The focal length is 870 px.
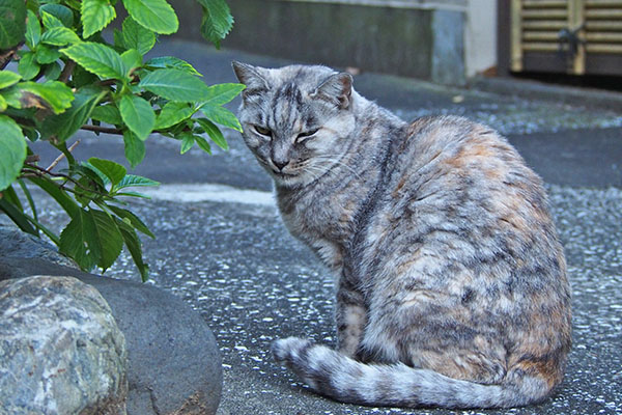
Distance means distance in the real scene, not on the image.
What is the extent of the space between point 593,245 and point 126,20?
9.71ft

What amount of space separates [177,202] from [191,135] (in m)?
2.86

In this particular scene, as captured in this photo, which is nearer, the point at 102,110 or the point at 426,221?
the point at 102,110

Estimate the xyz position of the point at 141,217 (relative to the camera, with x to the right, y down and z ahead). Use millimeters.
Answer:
(-923, 54, 4746)

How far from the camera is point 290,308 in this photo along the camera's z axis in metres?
3.48

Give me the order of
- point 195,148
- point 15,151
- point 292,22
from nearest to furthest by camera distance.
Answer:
point 15,151, point 195,148, point 292,22

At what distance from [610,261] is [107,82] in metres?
2.86

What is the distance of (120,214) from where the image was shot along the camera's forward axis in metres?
2.56

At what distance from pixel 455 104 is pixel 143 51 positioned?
19.3 ft

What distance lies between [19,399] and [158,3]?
90 cm

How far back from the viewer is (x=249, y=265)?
4.05 meters

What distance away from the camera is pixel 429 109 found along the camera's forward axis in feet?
24.4

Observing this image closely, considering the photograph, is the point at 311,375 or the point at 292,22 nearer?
the point at 311,375

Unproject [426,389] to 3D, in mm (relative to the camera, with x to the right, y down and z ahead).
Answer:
(333, 524, 2514)

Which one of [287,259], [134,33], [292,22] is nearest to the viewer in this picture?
[134,33]

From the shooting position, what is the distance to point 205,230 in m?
4.55

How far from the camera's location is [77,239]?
8.23 feet

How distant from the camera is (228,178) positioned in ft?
18.2

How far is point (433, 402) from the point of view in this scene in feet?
8.25

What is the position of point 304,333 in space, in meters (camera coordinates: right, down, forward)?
(-0.02, 0.46, 3.21)

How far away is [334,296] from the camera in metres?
3.41

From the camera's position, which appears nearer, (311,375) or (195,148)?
(311,375)

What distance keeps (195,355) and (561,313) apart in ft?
3.71
